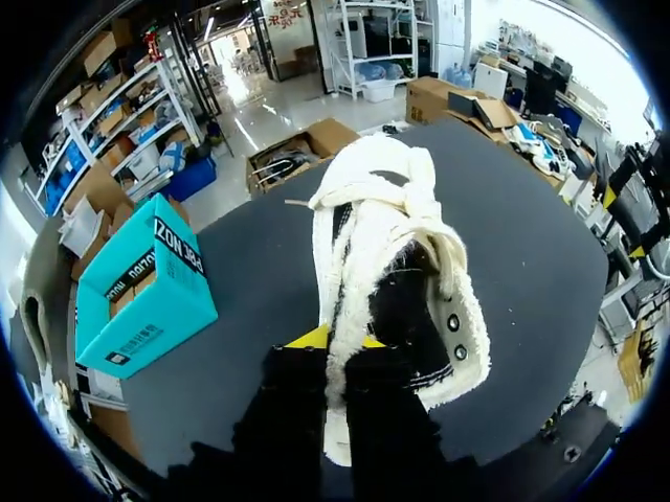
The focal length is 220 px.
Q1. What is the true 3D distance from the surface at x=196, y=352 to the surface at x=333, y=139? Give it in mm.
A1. 1344 mm

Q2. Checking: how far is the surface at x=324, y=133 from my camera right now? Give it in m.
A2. 1.362 m

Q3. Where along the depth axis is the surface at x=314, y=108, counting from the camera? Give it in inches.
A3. 98.6 in

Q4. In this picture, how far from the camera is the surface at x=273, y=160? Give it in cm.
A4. 134.4 cm

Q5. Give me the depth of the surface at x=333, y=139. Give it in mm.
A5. 1299 mm

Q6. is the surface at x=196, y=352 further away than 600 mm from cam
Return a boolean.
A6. false

